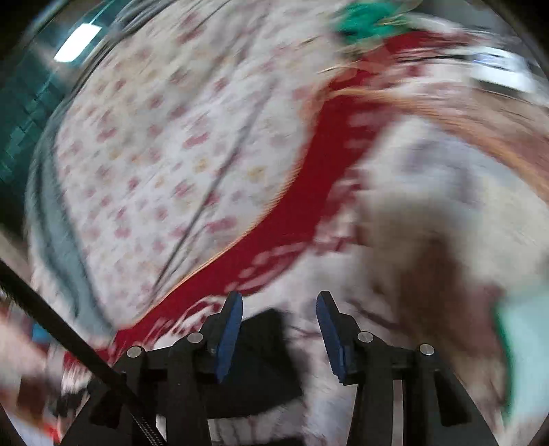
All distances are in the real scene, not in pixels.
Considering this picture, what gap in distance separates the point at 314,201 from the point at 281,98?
0.570ft

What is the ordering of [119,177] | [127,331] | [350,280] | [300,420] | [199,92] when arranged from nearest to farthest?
[300,420]
[350,280]
[199,92]
[119,177]
[127,331]

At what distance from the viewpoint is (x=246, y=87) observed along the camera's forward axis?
0.917 ft

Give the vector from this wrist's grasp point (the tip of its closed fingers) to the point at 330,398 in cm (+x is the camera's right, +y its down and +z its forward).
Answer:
(4.3, 9.0, 0.5)

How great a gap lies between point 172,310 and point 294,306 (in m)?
0.263

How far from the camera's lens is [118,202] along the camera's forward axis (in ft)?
1.184

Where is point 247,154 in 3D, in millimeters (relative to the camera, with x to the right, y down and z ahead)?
(-44, -139, 308)

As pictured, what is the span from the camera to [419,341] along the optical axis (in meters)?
0.128

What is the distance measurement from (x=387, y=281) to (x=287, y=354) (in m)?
0.116

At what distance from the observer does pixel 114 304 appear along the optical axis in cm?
43.5

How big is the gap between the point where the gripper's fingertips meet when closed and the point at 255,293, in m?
0.134

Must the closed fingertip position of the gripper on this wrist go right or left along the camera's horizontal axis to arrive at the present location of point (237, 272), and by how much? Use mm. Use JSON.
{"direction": "left", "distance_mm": 57}

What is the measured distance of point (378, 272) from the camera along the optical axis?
185 mm

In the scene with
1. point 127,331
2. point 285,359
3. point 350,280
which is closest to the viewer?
point 285,359

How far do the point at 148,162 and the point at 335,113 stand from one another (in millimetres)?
348

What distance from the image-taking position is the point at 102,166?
1.056 feet

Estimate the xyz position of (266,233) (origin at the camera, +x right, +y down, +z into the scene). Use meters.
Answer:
(-0.015, -0.015, 0.326)

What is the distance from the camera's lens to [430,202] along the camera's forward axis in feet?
0.383

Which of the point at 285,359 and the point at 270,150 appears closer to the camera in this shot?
the point at 285,359

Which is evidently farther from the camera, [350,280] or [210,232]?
[210,232]

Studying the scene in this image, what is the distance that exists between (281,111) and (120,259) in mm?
452

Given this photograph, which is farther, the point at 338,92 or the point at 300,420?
the point at 338,92

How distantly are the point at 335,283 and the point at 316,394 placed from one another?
11.2cm

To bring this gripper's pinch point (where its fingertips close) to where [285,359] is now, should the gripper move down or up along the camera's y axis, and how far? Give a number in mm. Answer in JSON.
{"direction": "down", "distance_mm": 72}

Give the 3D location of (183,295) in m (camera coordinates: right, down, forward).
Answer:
(-0.175, 0.098, 0.364)

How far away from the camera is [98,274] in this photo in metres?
0.413

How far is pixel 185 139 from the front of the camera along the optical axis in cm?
32.4
